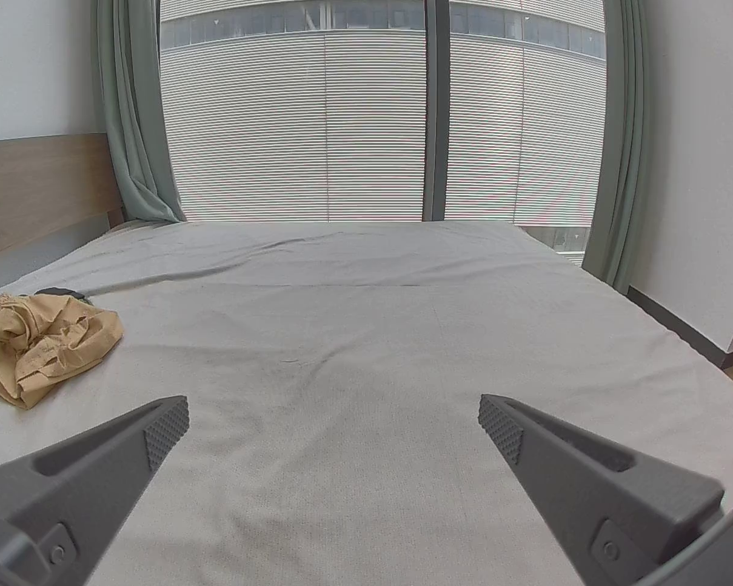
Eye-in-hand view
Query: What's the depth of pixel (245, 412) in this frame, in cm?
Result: 43.1 cm
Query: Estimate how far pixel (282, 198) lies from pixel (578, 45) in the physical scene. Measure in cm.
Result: 171.2 cm
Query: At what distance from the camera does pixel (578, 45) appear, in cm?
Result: 111.1 cm
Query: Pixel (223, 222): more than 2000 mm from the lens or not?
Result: No
